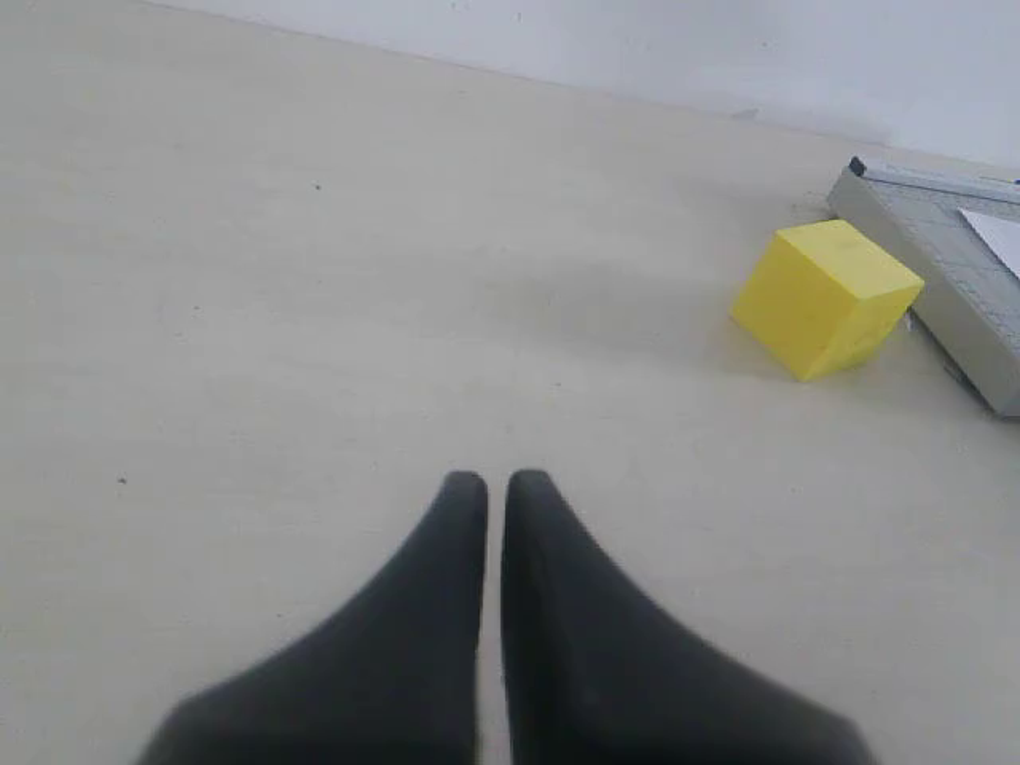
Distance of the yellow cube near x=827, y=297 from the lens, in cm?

Around 40.2 cm

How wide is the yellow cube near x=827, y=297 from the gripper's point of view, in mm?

Around 84 mm

